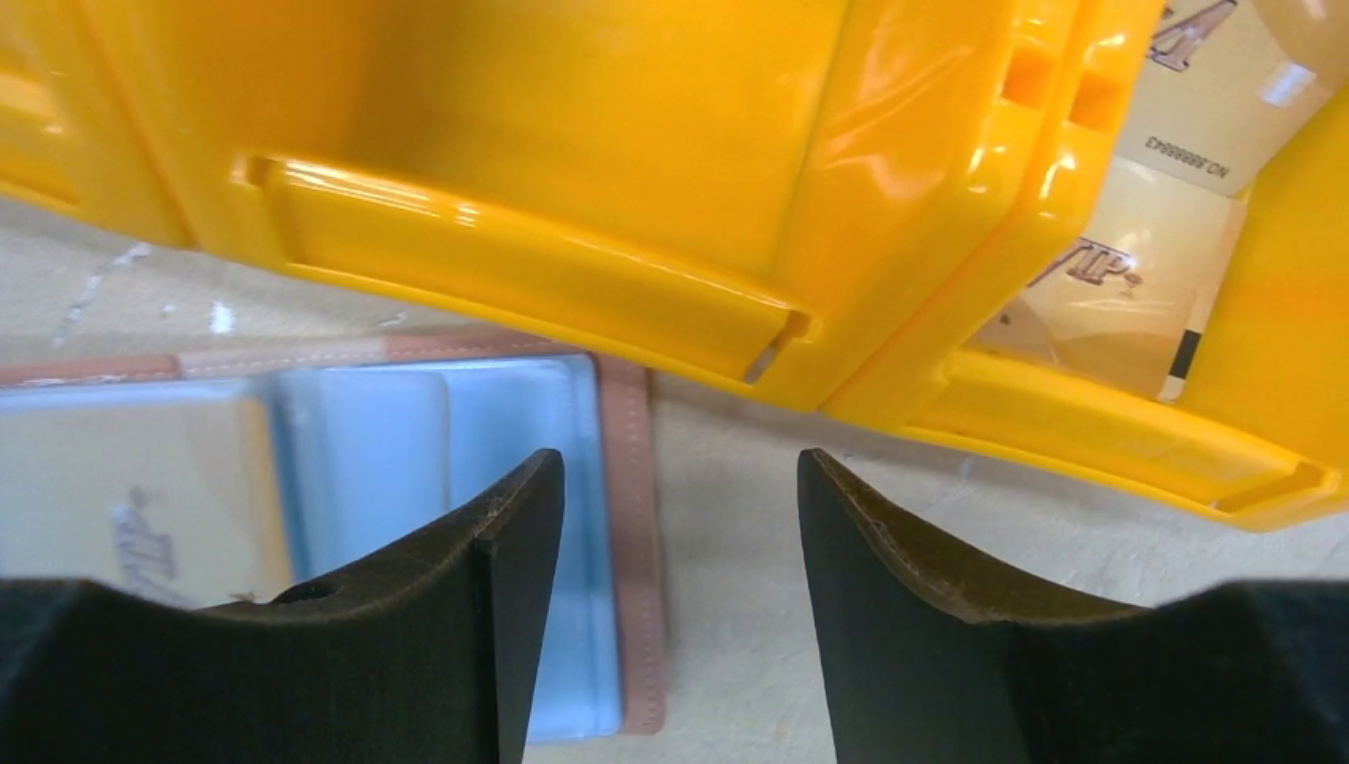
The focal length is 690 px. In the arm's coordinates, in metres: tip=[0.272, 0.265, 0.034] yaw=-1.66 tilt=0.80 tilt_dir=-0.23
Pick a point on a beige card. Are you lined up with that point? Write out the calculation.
Beige card: pixel (1247, 56)
Going straight down, the gripper lands at: (667, 444)
Offset right in the image ~ 0.132 m
Offset up in the image ~ 0.091 m
Image right, in the arm's axes = (cos(yaw), sin(yaw)) = (cos(-1.66), sin(-1.66)) = (-0.089, -0.996)
Image up, in the arm's axes = (-sin(yaw), cos(yaw)) = (0.996, -0.089)
Move = offset right * image right + offset up * image up = 0.132 * (-0.089, -0.996) + 0.091 * (0.996, -0.089) = (0.079, -0.140) m
New position = tip + move = (0.272, 0.265) + (0.079, -0.140) = (0.351, 0.125) m
Distance to move = sqrt(0.079**2 + (-0.140)**2) = 0.161 m
Lined up (within 0.02 m)? 0.161 >= 0.02, so no
